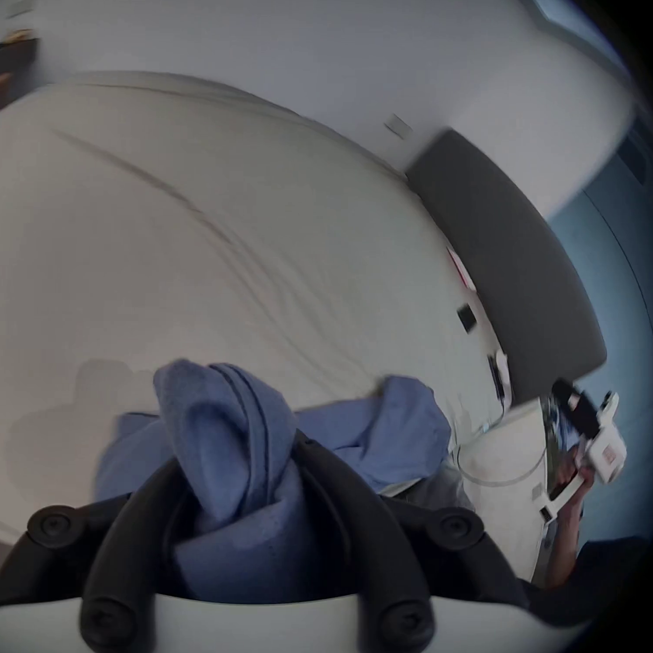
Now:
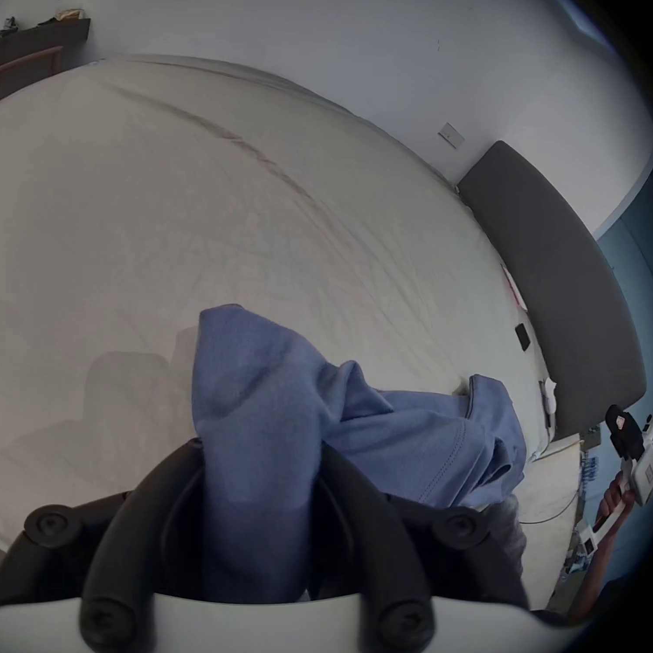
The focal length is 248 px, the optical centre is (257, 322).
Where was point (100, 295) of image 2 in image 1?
[52, 363]
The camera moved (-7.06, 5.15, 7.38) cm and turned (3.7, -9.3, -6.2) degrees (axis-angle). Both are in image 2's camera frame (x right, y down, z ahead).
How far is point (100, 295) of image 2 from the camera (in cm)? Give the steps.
Same point in image 1: (52, 363)
Lens distortion: too large to triangulate
Depth by eye ≈ 14.4 cm
